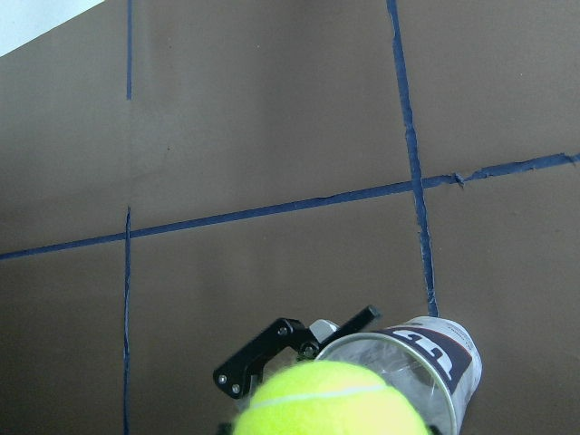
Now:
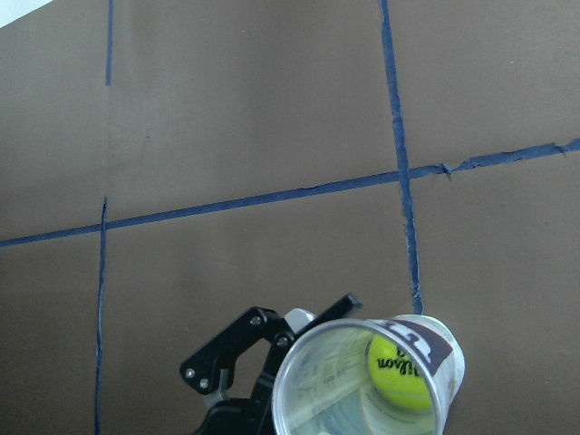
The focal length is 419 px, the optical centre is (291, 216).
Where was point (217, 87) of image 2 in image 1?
[234, 100]
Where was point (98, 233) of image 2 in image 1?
[123, 241]
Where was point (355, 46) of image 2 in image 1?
[368, 60]
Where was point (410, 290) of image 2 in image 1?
[426, 296]
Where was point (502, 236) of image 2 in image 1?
[514, 244]
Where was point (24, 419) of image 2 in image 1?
[55, 420]
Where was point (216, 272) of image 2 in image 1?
[237, 279]
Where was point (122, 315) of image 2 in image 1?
[148, 321]
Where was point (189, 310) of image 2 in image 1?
[212, 315]
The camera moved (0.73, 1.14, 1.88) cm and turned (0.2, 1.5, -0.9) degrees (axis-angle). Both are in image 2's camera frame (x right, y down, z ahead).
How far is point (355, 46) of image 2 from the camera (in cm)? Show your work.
Match in image 1: (368, 60)
Lens distortion: small
With the camera's turn undone = (368, 60) rotated by (-0.2, -1.5, 0.9) degrees = (359, 63)
Parallax in y = 63 - 46 = 17 px
Pixels from centre = 63 - 216 = -153 px
Depth = (focal length * move down - pixels from centre * move ahead) / parallax = (419 * 1.14 - (-153) * 1.88) / 17 = (477.66 - (-287.64)) / 17 = 765.3 / 17 = 45.0 cm
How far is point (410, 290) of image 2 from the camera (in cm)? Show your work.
Match in image 1: (426, 296)
Lens distortion: small
With the camera's turn undone = (426, 296) rotated by (-0.2, -1.5, 0.9) degrees = (413, 299)
Parallax in y = 299 - 290 = 9 px, too small to triangulate
Estimated depth: about 38.2 cm
